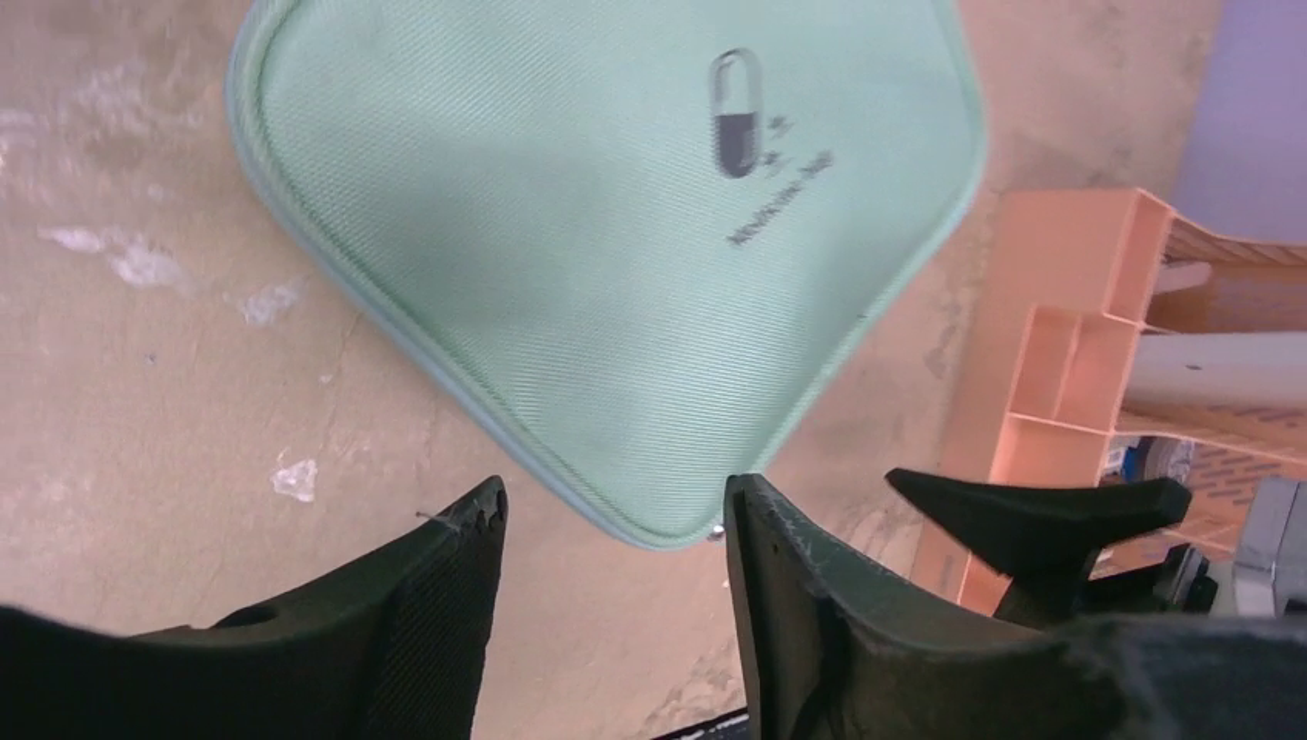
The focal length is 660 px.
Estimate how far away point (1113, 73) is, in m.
0.545
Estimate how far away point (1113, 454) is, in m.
0.567
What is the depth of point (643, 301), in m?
0.218
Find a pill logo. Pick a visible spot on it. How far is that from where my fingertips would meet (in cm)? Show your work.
Where the fingertips would meet: pixel (628, 488), depth: about 14.8 cm
Pill logo: pixel (737, 70), depth: about 21.6 cm
Ahead = object depth - fingertip depth = 21.6 - 14.8 = 6.8 cm
Right of the fingertips: about 3.2 cm
Down from the fingertips: about -12.5 cm
Distance = sqrt(ahead^2 + right^2 + down^2) = sqrt(6.8^2 + 3.2^2 + (-12.5)^2) = 14.6 cm
